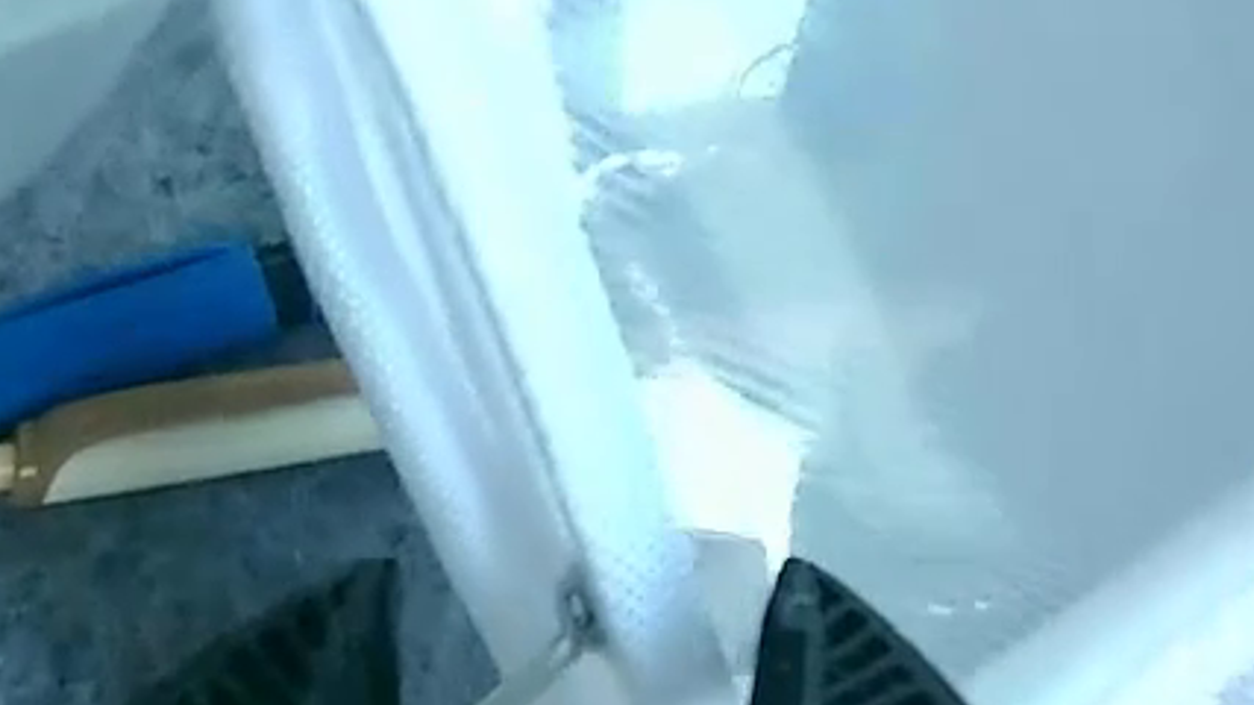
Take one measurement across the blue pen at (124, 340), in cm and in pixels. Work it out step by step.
Actual size ≈ 1.4 cm
Edges: (106, 275), (137, 382)
Size in the image = √((137 - 106)² + (382 - 275)²) = 111 px
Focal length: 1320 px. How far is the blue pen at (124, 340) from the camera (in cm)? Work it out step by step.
Distance from the camera = focal length · actual size / size in the image = 1320 · 1.4 / 111 = 16.6 cm
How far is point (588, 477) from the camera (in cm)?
11.7
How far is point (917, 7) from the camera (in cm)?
20.1
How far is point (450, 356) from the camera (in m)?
0.123
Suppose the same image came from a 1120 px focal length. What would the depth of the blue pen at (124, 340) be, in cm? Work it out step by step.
Distance from the camera = focal length · actual size / size in the image = 1120 · 1.4 / 111 = 14.1 cm
